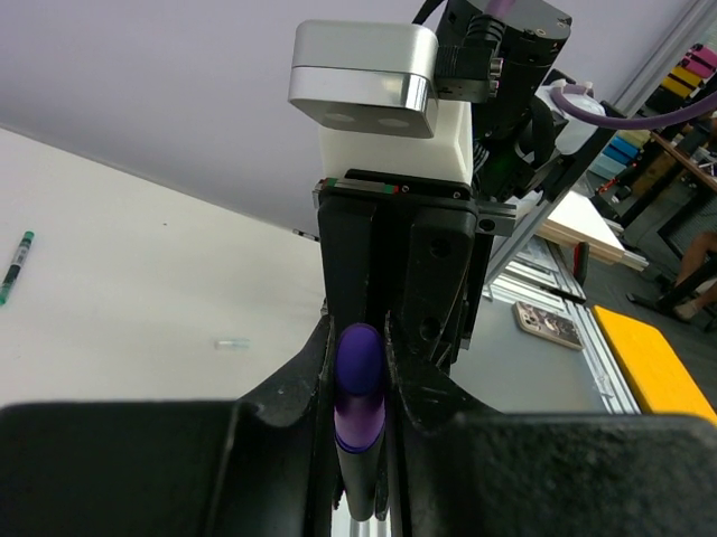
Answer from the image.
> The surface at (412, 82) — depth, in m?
0.117 meters
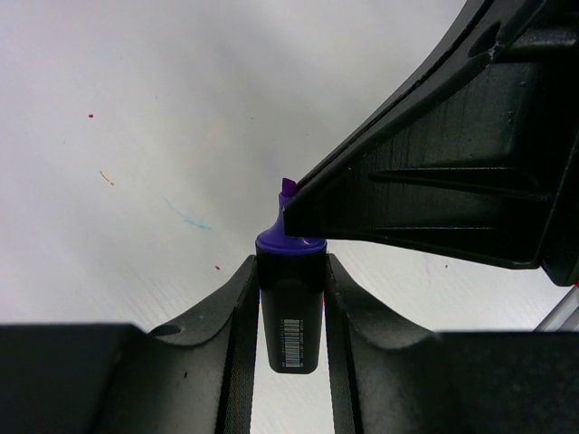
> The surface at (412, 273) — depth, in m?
0.277 meters
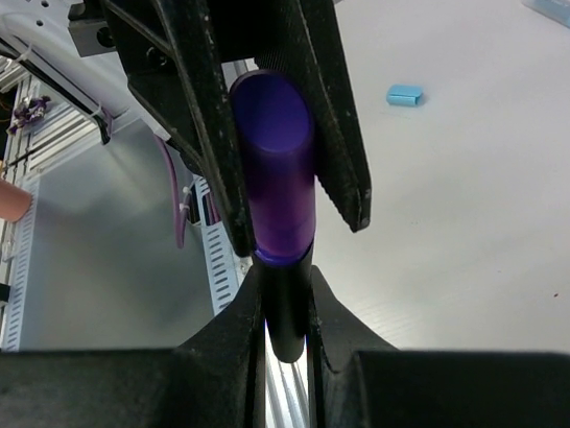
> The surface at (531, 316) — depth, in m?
0.352 meters
